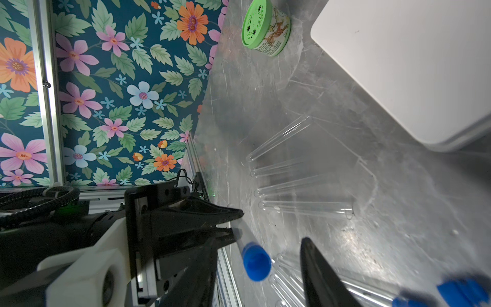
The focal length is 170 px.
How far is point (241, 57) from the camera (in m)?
0.398
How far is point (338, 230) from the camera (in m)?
0.182
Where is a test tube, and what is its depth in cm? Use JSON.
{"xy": [304, 120], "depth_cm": 23.2}
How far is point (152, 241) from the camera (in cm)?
16.3
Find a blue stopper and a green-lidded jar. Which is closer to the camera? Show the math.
Blue stopper: at (256, 258), depth ≈ 10.3 cm
Green-lidded jar: at (266, 27), depth ≈ 24.8 cm
Compare the depths: 10.3 < 24.8
Answer: blue stopper
